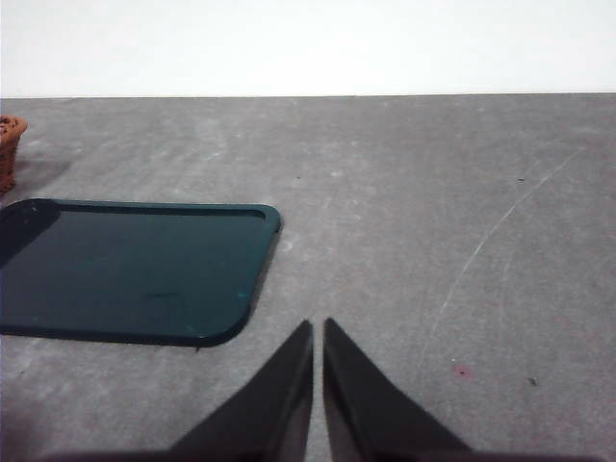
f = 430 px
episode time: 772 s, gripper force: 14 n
Who is nearer to the camera, the surface at (143, 425) or the surface at (270, 422)?

The surface at (270, 422)

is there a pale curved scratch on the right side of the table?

yes, there is

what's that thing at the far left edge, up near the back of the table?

it's an orange-brown container that looks like a small basket or pot, partly cut off by the edge of the picture.

Which is the more distant of the dark tray at (126, 269) and the surface at (295, 57)?

The surface at (295, 57)

Camera-to-surface at (563, 369) range? Round it.

25 cm

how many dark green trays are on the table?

just one

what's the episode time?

772 s

From where this photo was taken, how far away is the surface at (243, 417)? Round it.

8 cm

